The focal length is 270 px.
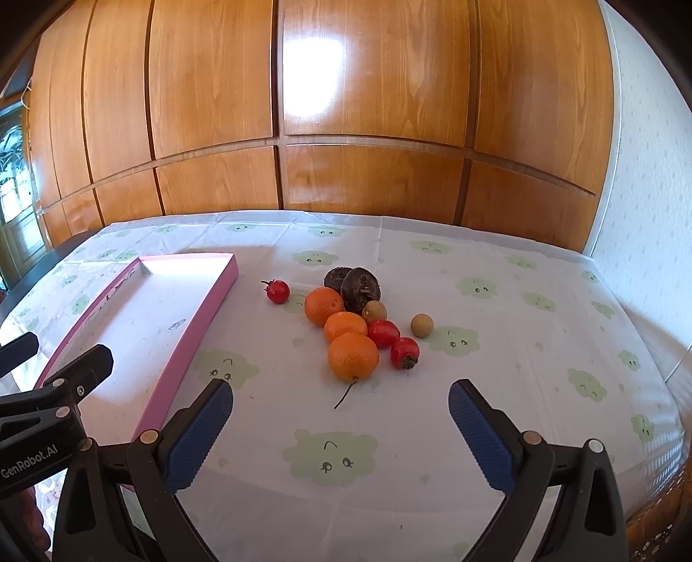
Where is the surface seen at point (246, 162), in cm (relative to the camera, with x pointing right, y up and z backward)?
(-20.8, 30.8, -50.3)

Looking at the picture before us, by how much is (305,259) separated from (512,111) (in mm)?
499

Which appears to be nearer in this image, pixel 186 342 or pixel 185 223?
pixel 186 342

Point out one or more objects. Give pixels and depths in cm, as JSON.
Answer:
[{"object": "white tablecloth", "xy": [498, 389], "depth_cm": 20.7}, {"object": "shallow pink-rimmed tray", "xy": [203, 316], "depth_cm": 24.8}, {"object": "lone red fruit", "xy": [277, 291], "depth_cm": 29.3}]

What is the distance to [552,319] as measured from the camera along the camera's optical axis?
11.16 inches

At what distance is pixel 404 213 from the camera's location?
1.728 ft

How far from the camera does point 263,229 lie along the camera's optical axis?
460mm

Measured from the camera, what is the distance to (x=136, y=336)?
0.24m

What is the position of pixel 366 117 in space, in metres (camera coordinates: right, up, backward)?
(0.049, 0.350, -0.416)

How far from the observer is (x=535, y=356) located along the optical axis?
0.24 metres

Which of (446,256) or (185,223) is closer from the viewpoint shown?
(446,256)

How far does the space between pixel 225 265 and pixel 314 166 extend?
31.7 cm

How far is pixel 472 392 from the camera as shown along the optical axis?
0.290ft

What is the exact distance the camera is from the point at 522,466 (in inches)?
2.00

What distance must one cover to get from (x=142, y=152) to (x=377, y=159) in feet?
2.08

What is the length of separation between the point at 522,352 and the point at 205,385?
0.33 metres

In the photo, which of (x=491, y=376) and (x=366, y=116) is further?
(x=366, y=116)

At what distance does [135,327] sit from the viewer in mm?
250
